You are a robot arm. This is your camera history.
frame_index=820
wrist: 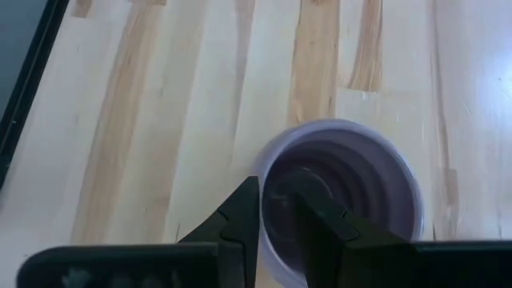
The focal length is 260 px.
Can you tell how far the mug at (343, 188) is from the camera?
0.167 m
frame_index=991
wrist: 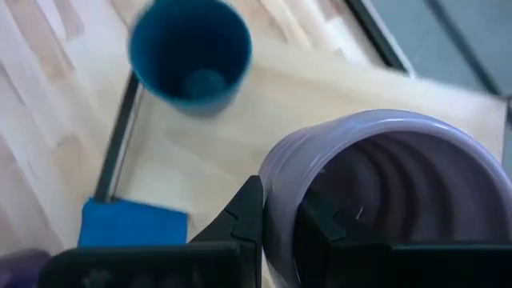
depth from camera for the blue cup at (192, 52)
0.236 m
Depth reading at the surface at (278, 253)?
0.083 m
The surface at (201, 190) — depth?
0.259 m
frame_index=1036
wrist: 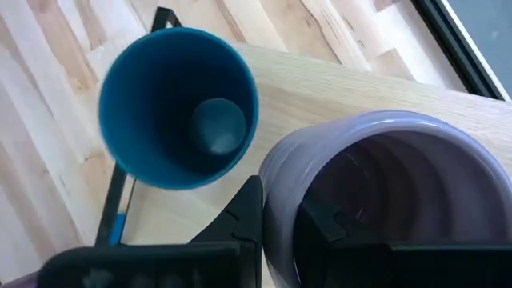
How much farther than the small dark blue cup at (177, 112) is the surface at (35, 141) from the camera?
0.187 m
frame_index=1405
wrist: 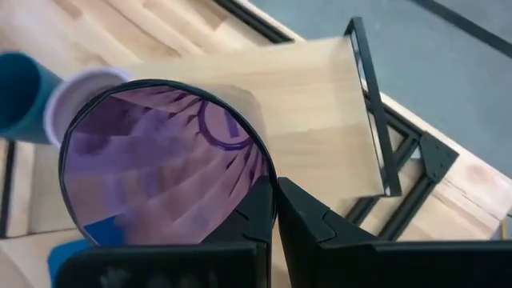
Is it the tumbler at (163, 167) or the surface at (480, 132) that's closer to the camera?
the tumbler at (163, 167)
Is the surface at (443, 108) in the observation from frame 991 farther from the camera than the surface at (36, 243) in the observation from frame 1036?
no
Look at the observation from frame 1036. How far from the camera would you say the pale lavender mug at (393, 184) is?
0.141 m
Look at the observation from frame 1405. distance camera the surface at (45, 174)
0.309 m
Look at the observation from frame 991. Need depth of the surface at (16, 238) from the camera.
0.362 m
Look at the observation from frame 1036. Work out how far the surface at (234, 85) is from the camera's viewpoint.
0.170 m
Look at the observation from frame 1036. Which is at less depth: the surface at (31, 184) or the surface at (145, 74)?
the surface at (145, 74)
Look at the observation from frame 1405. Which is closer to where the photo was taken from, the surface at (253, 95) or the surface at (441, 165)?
the surface at (253, 95)
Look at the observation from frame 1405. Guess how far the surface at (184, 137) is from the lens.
0.145 m
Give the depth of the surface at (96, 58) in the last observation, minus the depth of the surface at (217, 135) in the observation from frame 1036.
0.283 m
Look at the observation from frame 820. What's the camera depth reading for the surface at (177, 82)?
0.243 m
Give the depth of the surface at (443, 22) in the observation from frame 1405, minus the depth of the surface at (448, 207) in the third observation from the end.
1.285 m
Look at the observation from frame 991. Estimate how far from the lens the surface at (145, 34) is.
0.176 m
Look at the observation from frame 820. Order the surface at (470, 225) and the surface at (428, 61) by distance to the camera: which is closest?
the surface at (470, 225)
